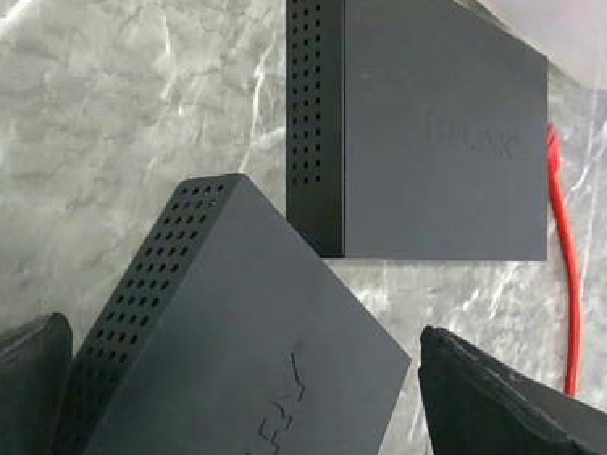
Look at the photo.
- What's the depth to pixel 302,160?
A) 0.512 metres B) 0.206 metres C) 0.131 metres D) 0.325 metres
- B) 0.206 metres
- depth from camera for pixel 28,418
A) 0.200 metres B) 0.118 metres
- B) 0.118 metres
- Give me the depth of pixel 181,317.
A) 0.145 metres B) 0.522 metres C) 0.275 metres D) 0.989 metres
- A) 0.145 metres
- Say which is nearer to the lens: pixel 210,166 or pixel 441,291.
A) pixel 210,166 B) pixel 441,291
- A) pixel 210,166
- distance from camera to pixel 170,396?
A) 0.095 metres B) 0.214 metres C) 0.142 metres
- C) 0.142 metres
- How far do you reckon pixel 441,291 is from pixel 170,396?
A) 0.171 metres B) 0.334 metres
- A) 0.171 metres
